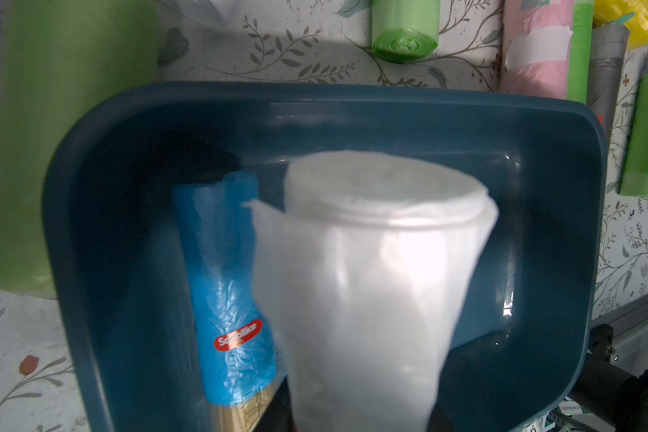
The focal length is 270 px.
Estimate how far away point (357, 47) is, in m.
0.196
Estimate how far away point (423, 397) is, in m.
0.062
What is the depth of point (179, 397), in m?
0.168
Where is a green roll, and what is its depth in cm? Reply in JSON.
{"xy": [404, 9], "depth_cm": 16.5}
